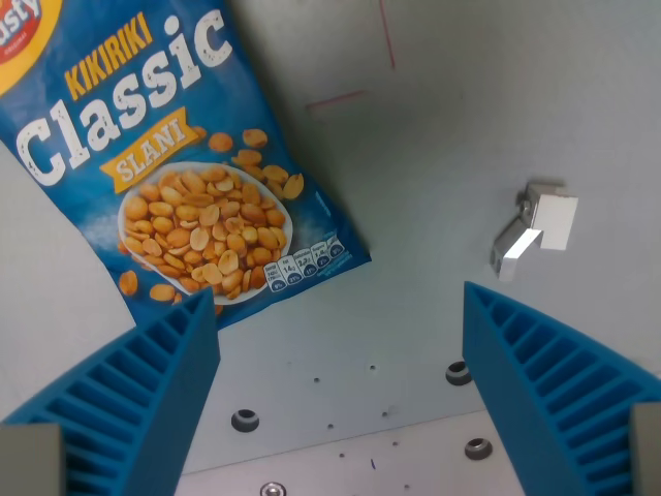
> Estimate the distance between the camera and the spot at pixel (215, 83). Give it in millimeters. Digits only.
239
> I need to know if the blue peanut bag seen at (176, 155) is closer than 590 mm to the camera. True or false? Write 'NOT_FOUND' for anything that's not in the picture.
true
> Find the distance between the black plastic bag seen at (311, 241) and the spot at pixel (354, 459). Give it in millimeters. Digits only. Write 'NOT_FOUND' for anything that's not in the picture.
NOT_FOUND
> Next: the metal bracket or the spot at pixel (292, 376), which is closer to the camera? Write 'NOT_FOUND' for anything that's not in the picture.
metal bracket
